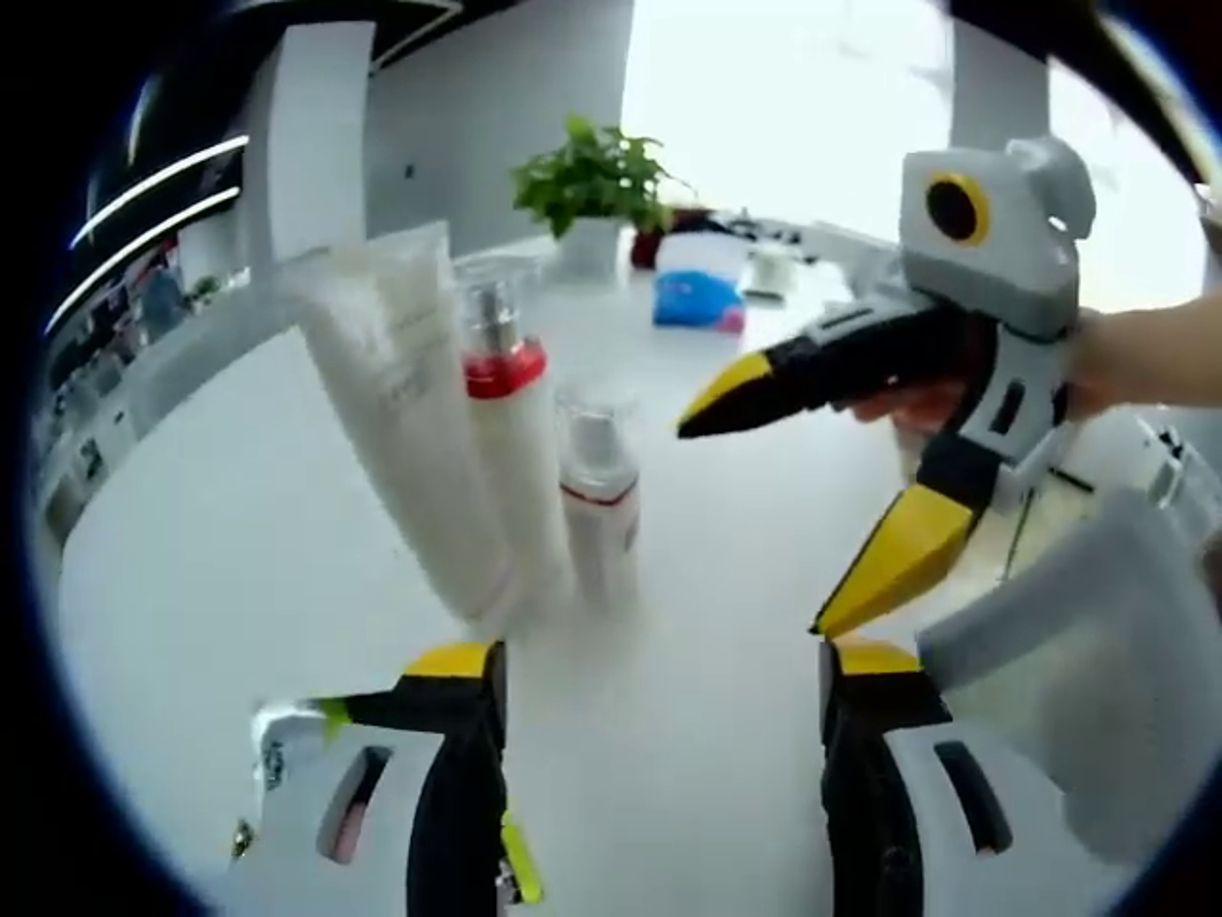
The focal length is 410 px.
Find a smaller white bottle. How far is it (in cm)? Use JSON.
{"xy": [600, 472], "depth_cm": 15.6}
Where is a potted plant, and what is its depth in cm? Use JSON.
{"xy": [592, 186], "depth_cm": 65.9}
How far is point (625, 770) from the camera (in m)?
0.145
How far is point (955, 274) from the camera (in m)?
0.108
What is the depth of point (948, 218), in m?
0.095
